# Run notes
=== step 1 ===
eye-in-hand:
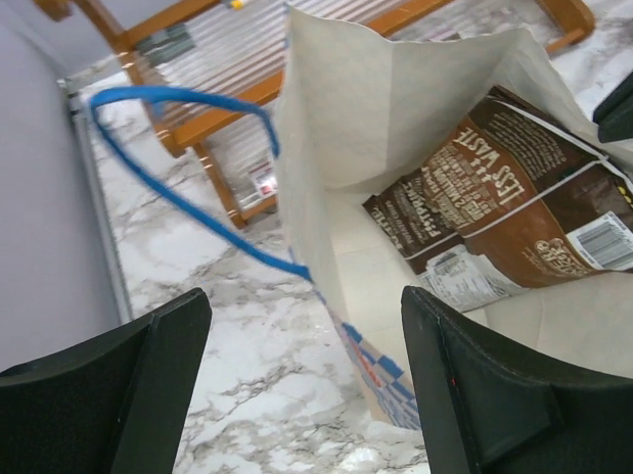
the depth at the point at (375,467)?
42.6 cm
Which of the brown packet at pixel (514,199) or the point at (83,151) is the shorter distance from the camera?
the brown packet at pixel (514,199)
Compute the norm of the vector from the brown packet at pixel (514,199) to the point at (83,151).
57.0 cm
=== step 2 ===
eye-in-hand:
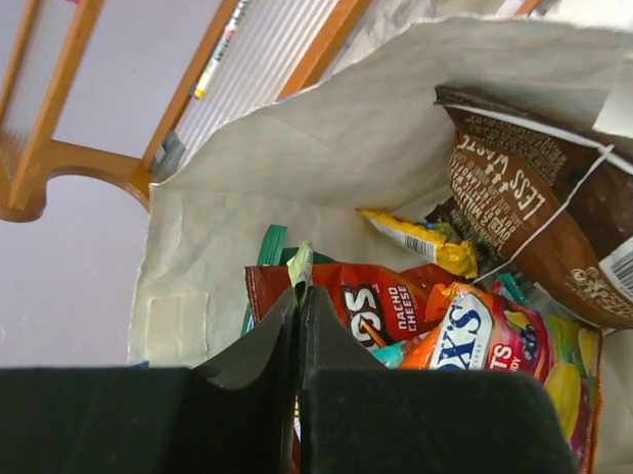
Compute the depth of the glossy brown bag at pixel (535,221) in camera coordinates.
22.4 cm
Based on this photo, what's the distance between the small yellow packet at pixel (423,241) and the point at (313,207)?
9.8 cm
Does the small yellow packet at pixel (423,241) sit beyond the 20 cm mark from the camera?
yes
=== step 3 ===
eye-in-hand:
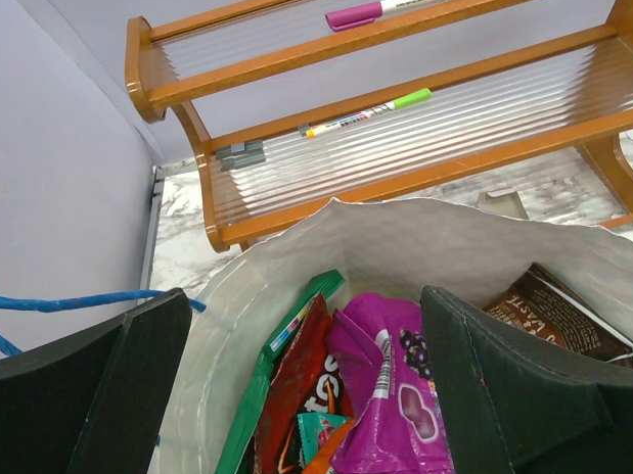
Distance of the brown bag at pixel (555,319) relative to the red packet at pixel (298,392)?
19.7 cm
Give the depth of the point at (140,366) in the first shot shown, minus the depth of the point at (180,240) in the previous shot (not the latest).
-14.3 cm
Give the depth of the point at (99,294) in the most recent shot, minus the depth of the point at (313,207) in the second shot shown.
15.7 cm
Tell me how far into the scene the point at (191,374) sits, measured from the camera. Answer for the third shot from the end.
12.8 cm
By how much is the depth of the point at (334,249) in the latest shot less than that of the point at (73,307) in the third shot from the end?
14.9 cm
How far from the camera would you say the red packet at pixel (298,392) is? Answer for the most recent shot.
30.9 cm
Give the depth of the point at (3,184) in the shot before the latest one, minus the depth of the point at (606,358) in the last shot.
4.9 cm
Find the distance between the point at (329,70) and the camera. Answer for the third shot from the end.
27.4 cm
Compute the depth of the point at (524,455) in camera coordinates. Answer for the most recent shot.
7.4 cm
